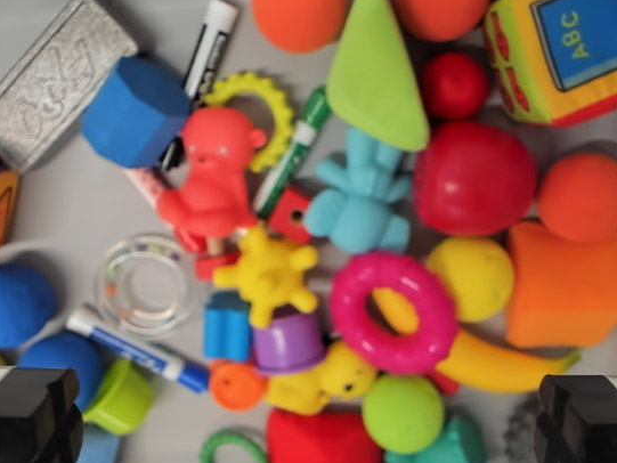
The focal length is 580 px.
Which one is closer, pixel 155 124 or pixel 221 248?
pixel 155 124

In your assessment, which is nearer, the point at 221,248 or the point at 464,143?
the point at 464,143

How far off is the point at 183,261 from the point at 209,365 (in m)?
0.093

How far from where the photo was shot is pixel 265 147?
0.403 metres

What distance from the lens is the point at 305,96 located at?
0.407 metres

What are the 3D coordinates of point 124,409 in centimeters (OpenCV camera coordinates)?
(-14.0, 13.7, 44.5)

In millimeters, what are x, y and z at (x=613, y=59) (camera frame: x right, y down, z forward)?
(173, -98, 330)

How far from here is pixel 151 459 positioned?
1.662ft

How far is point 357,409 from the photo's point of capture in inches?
18.83

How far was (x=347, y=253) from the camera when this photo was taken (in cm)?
44.0

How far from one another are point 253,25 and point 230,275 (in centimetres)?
17.3

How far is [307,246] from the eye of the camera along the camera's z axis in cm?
40.5

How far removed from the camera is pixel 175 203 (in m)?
0.392

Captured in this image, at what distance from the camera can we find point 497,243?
0.429m

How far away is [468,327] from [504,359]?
0.036 m

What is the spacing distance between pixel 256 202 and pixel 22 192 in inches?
6.96

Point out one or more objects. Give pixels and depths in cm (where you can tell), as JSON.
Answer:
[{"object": "yellow spiky toy", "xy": [272, 273], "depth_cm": 39.8}, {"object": "ABC block", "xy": [576, 38], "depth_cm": 32.8}, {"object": "pink ring", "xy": [394, 310]}, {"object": "banana", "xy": [490, 364], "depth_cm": 43.6}, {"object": "orange cube", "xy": [570, 284], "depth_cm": 40.3}, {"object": "red ball", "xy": [473, 178], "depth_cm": 35.4}]
